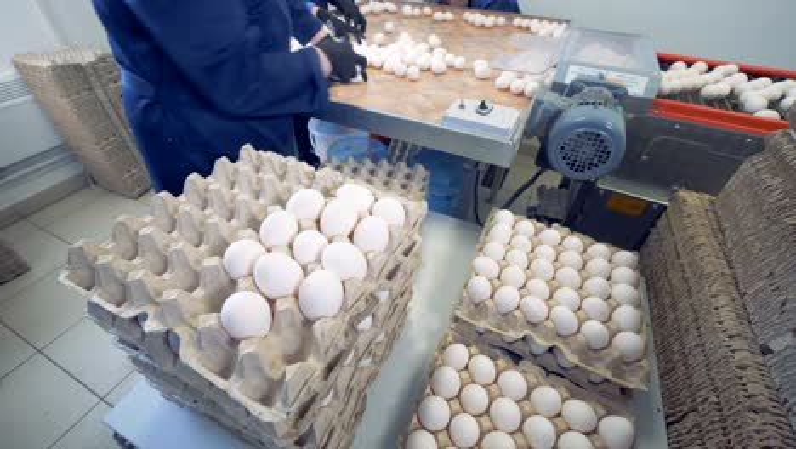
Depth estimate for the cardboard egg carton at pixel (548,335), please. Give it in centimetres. approx. 59.9 centimetres
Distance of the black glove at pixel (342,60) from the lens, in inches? approx. 35.0 inches
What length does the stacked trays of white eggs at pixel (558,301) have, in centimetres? approx. 28.8 centimetres
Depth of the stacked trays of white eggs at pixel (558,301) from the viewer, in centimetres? approx. 63.6 centimetres
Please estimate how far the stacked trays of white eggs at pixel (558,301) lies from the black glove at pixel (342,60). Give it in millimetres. approx. 632 millimetres
